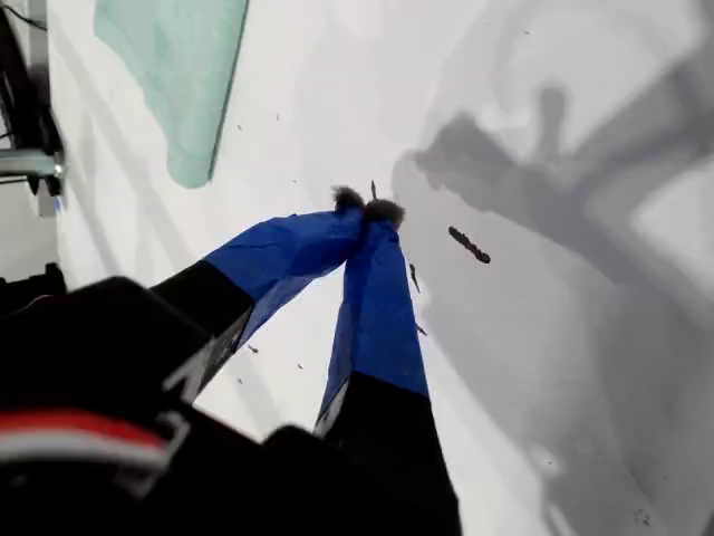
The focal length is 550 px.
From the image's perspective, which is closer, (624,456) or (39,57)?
(624,456)

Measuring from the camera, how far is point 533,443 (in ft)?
0.523

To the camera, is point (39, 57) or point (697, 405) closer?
point (697, 405)

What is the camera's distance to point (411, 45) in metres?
0.163

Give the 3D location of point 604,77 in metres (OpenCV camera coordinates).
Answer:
(0.055, -0.042, 0.122)

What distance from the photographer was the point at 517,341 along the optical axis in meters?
0.156

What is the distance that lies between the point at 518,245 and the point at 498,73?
0.045m

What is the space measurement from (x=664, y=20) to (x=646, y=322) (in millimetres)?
64

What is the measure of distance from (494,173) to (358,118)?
0.060 m

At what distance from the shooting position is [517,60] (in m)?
0.137

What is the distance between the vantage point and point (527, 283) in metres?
0.149

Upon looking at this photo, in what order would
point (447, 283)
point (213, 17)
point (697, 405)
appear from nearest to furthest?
point (697, 405) → point (447, 283) → point (213, 17)

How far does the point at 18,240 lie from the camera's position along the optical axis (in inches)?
37.72

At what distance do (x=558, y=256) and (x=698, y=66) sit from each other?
0.051m

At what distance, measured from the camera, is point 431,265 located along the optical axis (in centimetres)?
17.6

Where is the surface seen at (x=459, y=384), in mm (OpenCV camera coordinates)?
(34, 38, 179)

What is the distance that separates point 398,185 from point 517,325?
0.194 ft

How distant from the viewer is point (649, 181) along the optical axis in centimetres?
11.9

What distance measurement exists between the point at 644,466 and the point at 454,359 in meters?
0.061

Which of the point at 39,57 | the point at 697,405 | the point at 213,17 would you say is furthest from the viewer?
the point at 39,57

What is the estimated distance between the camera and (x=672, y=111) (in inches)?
4.43

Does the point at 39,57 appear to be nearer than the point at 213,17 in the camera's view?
No

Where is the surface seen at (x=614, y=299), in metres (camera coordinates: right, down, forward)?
(0.062, 0.008, 0.131)
